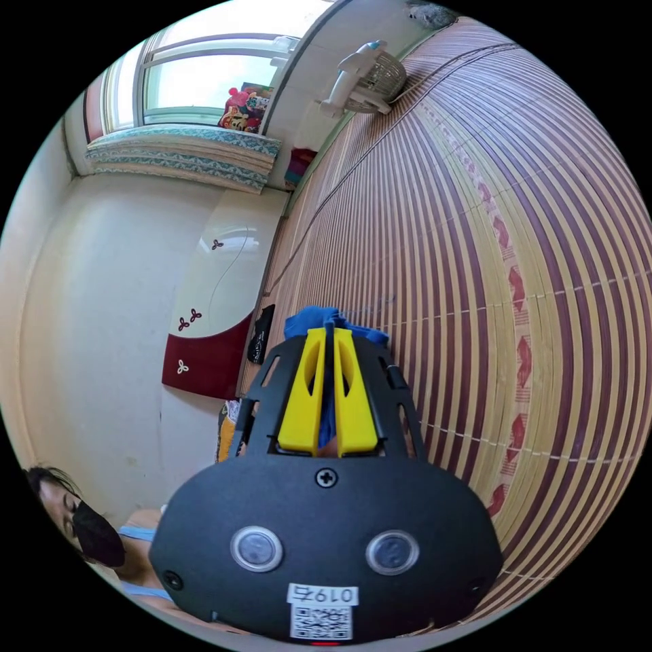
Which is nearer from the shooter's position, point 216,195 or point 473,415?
point 473,415

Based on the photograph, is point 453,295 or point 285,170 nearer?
point 453,295

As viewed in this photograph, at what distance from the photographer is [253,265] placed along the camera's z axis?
4.700 feet

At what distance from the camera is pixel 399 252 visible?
7.84 inches

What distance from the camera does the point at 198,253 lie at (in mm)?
1314

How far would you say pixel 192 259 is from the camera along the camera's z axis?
4.241 ft

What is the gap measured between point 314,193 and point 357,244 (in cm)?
70.1

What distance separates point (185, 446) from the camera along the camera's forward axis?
3.573ft

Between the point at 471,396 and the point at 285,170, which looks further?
the point at 285,170

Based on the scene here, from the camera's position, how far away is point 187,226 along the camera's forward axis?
1.312 m

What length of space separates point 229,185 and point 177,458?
97.95 inches

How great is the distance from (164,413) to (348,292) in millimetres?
1655

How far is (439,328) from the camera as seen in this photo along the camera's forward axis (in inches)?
5.46

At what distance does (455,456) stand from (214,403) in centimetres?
152.1

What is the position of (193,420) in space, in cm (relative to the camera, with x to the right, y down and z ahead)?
(-100.3, 67.3, 115.0)

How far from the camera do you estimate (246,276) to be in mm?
1403

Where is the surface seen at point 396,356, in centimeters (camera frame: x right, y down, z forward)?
(7.1, 2.4, 18.0)

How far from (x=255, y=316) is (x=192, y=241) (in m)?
0.926

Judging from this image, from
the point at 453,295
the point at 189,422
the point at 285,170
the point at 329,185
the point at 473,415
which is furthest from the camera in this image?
the point at 285,170

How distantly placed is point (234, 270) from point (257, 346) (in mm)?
682

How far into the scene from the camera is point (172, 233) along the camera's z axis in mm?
1263

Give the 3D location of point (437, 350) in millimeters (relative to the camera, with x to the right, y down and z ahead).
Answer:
(90, 15, 138)

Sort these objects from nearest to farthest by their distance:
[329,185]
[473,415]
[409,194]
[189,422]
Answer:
[473,415] < [409,194] < [329,185] < [189,422]
